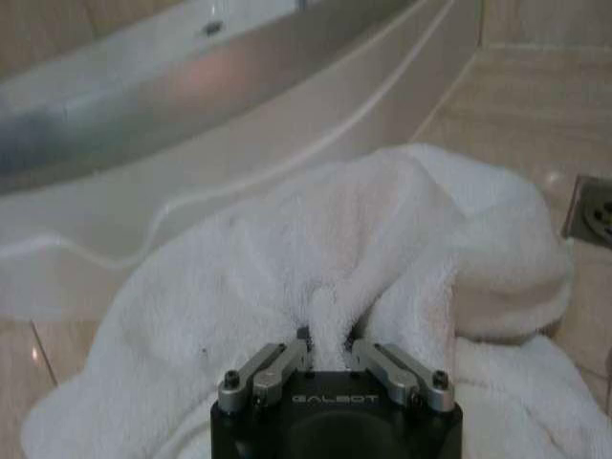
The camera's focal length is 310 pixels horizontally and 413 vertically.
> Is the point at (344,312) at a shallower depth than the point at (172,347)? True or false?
true
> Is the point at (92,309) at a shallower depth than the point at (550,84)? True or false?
true
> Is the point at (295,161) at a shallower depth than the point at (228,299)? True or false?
false
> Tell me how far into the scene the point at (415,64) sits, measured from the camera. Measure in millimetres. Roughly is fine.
Close to 512 millimetres.
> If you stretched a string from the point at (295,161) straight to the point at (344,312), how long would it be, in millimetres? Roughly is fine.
It's about 246 millimetres.
